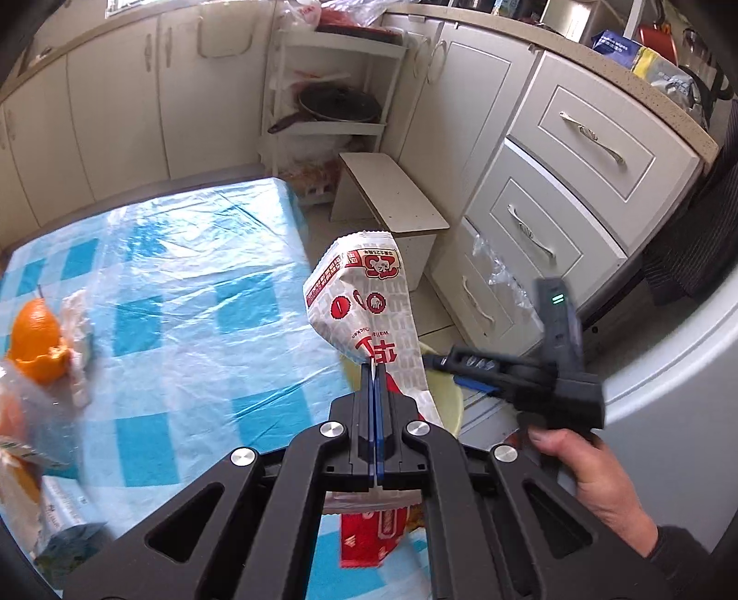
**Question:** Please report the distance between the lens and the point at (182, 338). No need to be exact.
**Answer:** Looks like 8 inches.

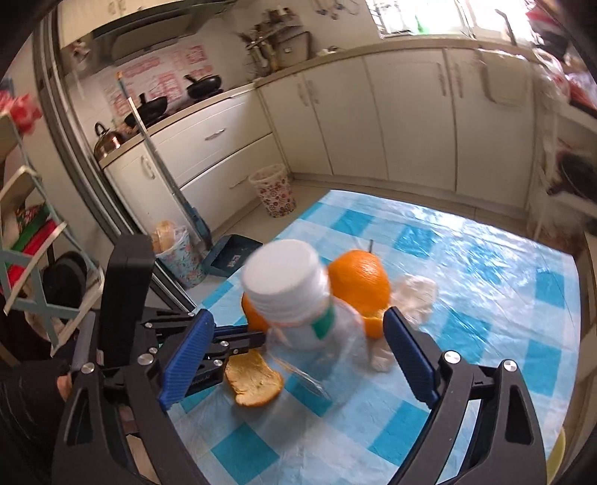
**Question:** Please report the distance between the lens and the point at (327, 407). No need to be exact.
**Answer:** Looks like 7 inches.

